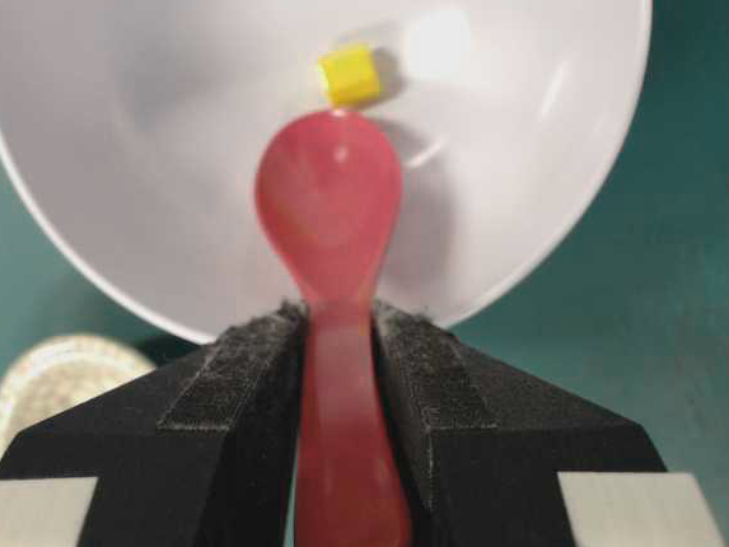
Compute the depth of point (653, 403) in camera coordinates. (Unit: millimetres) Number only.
254
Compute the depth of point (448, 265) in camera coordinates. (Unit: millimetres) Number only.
189
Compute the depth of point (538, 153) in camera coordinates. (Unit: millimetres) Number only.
191
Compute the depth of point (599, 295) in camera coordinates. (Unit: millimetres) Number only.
249
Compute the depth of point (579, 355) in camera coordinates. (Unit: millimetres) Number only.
253
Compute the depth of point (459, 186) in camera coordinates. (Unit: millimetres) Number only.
205
